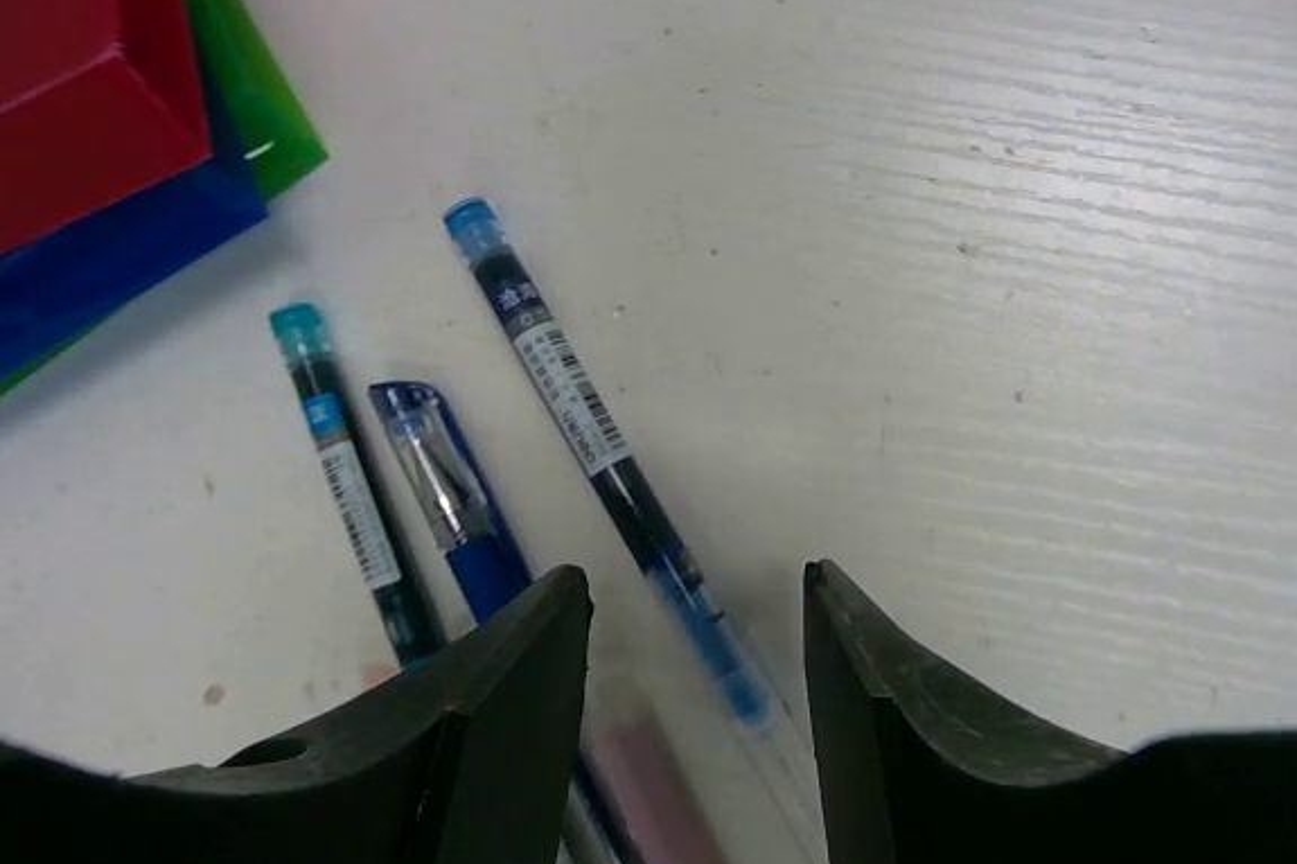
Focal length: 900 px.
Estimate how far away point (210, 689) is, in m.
0.20
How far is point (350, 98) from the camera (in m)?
0.18
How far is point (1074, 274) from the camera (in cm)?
15.3
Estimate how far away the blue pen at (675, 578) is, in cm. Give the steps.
Actual size ≈ 13.8 cm
Edges: (457, 204), (818, 822)
Size in the image = √((818 - 457)² + (822 - 204)²) = 716 px
Distance from the camera = focal length · actual size / size in the image = 900 · 13.8 / 716 = 17.3 cm
